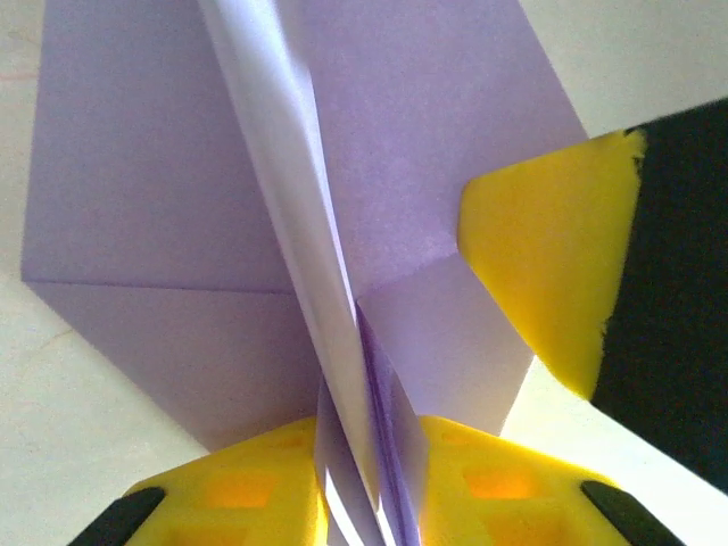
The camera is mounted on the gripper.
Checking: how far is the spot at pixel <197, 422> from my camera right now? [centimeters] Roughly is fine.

About 10 centimeters.

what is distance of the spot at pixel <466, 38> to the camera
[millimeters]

About 100 millimeters from the camera.

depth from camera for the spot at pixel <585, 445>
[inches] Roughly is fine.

Approximately 5 inches.

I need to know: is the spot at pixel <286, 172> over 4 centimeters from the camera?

yes

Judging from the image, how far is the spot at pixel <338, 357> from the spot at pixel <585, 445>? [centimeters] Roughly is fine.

About 9 centimeters, straight-line.

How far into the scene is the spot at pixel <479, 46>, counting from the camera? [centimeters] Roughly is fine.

I'd estimate 10 centimeters.

